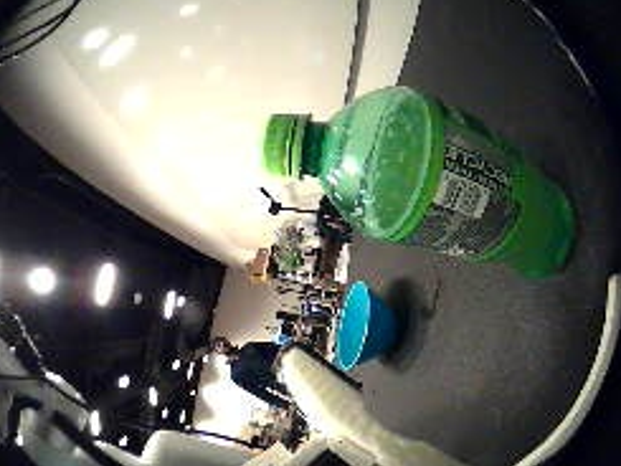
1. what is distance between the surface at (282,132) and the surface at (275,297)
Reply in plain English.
Around 600.1 centimeters.
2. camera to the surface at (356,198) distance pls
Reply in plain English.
The camera is 7.3 centimeters from the surface at (356,198).
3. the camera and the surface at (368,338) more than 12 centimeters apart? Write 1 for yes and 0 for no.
1
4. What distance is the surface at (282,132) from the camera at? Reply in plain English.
Looks like 7.2 centimeters.
